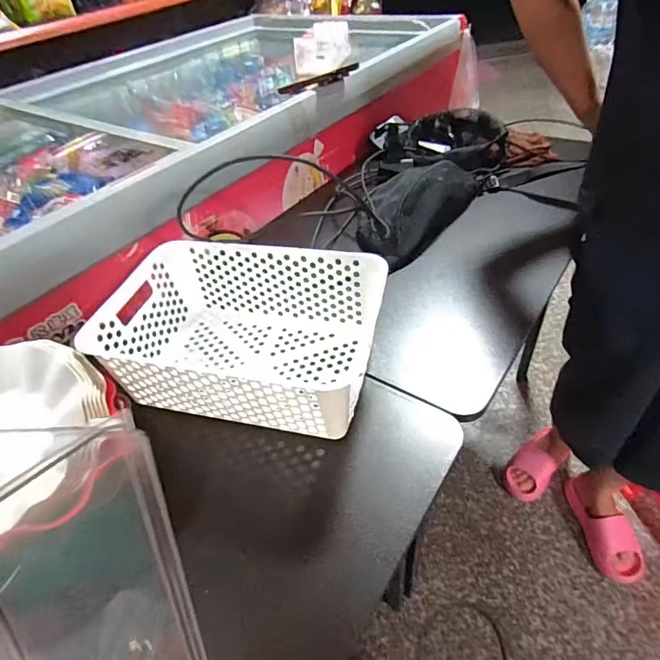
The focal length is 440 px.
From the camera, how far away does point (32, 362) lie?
0.461 metres

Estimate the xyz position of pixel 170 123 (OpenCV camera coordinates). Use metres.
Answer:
(-0.391, -0.507, 1.086)

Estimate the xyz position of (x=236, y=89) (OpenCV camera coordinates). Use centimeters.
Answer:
(-26.5, -68.1, 125.6)

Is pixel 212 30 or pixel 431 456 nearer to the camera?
pixel 431 456

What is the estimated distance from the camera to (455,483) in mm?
1203

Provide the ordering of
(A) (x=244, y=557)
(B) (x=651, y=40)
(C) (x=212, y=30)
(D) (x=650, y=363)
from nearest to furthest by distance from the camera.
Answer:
(A) (x=244, y=557), (B) (x=651, y=40), (D) (x=650, y=363), (C) (x=212, y=30)

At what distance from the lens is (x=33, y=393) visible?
45.9 centimetres

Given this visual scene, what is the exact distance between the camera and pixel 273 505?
444 mm

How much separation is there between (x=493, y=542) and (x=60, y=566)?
3.270ft

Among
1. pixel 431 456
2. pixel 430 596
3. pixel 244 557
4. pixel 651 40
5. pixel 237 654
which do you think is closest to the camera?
pixel 237 654

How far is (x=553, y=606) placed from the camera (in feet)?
3.202

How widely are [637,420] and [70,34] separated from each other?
7.827ft

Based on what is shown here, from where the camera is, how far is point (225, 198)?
0.739 metres

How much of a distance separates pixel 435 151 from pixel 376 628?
40.45 inches

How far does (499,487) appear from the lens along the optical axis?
1.188 meters

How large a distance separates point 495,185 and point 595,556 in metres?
0.881

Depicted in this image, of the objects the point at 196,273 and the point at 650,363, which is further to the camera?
the point at 650,363

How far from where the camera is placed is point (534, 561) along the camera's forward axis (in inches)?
41.21

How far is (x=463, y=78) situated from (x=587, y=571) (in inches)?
51.32

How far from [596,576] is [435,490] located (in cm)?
86.0

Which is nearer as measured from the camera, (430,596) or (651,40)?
(651,40)

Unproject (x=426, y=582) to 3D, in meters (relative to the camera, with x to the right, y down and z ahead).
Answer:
(0.224, 0.586, 1.027)

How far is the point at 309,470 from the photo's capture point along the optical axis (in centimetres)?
46.1
